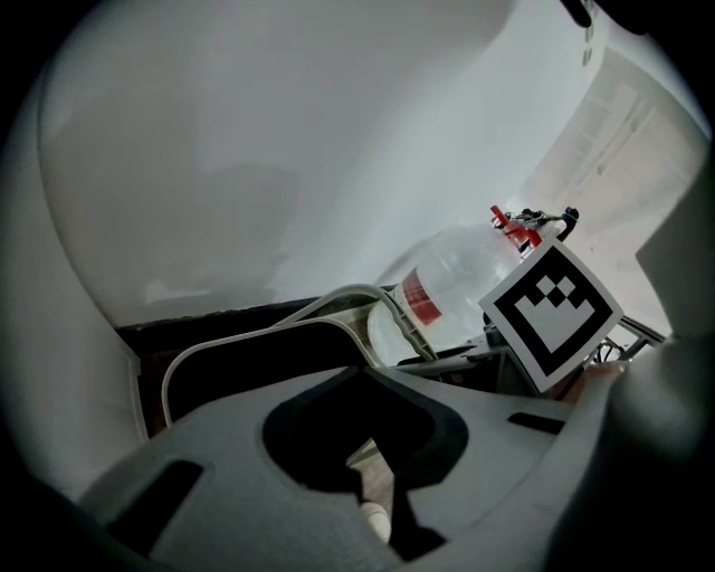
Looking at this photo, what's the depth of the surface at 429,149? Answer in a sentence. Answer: In camera coordinates, the surface at 429,149 has a depth of 21.5 cm.
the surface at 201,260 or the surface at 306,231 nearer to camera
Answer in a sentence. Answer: For the surface at 201,260 versus the surface at 306,231, closer to the camera is the surface at 201,260.
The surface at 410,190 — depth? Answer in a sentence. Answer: In this image, the depth of the surface at 410,190 is roughly 27.6 cm.
